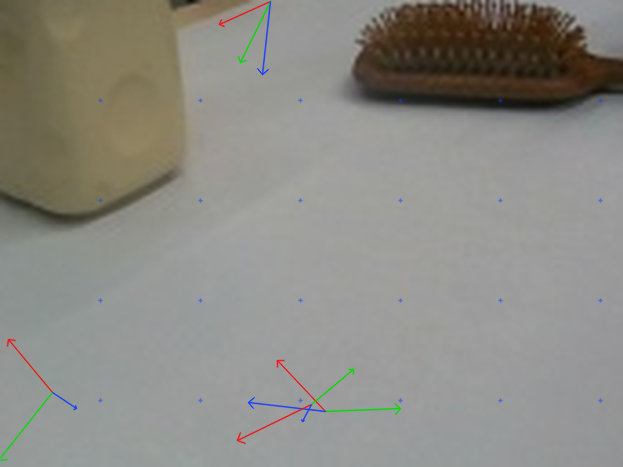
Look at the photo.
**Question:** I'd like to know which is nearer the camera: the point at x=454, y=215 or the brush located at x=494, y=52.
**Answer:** The point at x=454, y=215.

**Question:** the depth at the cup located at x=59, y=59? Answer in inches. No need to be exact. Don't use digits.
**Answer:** Twelve inches.

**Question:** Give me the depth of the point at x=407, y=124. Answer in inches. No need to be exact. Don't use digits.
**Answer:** Seventeen inches.

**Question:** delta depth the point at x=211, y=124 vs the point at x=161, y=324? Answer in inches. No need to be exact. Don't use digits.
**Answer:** Six inches.

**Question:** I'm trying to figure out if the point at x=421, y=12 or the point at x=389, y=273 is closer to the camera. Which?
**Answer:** The point at x=389, y=273.

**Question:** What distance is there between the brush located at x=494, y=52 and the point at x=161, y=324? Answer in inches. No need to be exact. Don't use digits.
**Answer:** Ten inches.

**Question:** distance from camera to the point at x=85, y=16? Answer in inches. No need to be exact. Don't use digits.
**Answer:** Twelve inches.

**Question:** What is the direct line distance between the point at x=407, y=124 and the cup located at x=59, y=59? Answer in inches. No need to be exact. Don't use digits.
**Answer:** Eight inches.

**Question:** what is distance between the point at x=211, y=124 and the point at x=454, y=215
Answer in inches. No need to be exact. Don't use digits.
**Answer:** Six inches.

